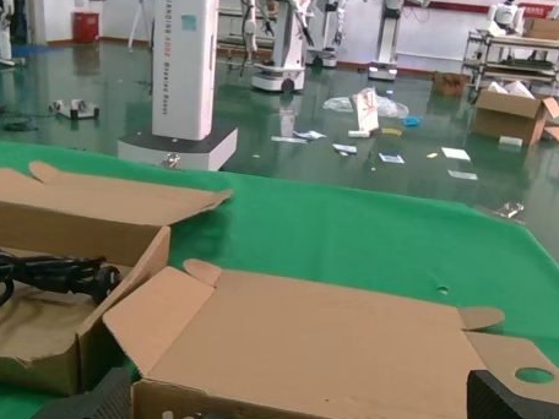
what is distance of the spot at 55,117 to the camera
Roughly 379 cm from the viewpoint.
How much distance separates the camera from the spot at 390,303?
I'd estimate 46 cm.
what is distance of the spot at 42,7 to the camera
Estimated at 597 cm.
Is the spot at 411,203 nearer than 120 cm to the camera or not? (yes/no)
yes
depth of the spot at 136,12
The depth is 672 cm.
